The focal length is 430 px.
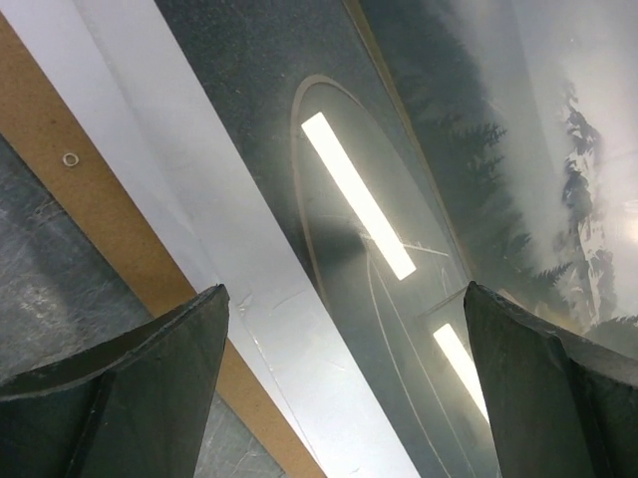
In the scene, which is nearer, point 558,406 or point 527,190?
point 558,406

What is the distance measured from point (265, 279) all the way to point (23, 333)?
0.260 ft

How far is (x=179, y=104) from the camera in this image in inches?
5.67

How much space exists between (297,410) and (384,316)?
0.055m

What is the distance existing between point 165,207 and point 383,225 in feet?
0.278

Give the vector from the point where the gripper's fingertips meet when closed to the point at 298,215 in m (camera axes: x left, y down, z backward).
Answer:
(0.017, -0.028, -0.018)

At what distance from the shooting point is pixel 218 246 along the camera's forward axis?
0.519 ft

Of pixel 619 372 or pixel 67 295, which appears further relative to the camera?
pixel 67 295

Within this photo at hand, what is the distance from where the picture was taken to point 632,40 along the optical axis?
0.678ft

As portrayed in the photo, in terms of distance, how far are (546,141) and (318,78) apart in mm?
120

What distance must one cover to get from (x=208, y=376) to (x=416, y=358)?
0.356 feet

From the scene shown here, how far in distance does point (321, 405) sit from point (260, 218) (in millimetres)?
87

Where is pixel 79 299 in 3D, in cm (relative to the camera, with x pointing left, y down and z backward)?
(8.0, 2.0, -15.0)

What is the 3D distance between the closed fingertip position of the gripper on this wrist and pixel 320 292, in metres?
0.029

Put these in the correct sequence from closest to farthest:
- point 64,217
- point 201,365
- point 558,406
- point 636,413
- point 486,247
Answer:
1. point 636,413
2. point 558,406
3. point 201,365
4. point 64,217
5. point 486,247

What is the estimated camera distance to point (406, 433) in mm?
210

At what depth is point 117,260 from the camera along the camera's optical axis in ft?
0.486

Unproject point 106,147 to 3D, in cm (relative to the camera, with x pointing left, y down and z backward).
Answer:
(6.6, -2.8, -13.9)

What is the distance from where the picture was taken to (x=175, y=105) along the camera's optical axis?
144mm

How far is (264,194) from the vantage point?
16.0cm

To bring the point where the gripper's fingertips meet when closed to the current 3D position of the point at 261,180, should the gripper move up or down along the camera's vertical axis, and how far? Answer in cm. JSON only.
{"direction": "up", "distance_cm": 4.0}

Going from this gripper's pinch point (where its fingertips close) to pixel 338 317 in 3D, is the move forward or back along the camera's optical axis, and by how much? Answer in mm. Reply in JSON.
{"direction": "forward", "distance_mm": 33}

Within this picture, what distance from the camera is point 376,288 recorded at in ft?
0.611

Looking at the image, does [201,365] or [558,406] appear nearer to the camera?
[558,406]

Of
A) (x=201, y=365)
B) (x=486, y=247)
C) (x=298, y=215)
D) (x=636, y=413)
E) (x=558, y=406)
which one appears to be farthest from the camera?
(x=486, y=247)

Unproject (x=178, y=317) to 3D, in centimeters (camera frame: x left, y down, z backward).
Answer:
(3.6, 2.0, -11.4)

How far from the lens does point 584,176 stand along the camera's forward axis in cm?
21.6
